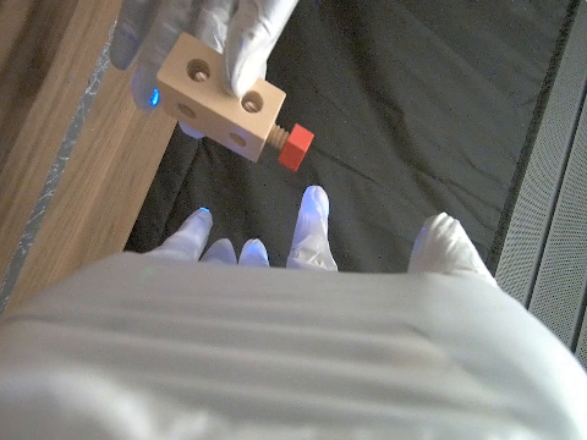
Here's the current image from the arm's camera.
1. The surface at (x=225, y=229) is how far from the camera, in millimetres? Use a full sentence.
From the lens, the surface at (x=225, y=229) is about 546 mm away.
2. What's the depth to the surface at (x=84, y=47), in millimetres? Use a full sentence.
Looking through the camera, the surface at (x=84, y=47) is about 236 mm away.
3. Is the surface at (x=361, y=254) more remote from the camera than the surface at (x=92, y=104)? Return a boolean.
true
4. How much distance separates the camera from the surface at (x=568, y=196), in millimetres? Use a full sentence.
The scene depth at the surface at (x=568, y=196) is 1374 mm.
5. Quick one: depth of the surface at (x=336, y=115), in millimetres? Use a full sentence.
The camera's distance to the surface at (x=336, y=115) comes out to 629 mm.
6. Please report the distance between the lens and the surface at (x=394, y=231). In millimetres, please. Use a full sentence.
The camera sees the surface at (x=394, y=231) at a depth of 651 mm.
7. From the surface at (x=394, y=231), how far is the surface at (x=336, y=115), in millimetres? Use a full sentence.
The Euclidean distance from the surface at (x=394, y=231) to the surface at (x=336, y=115) measures 282 mm.
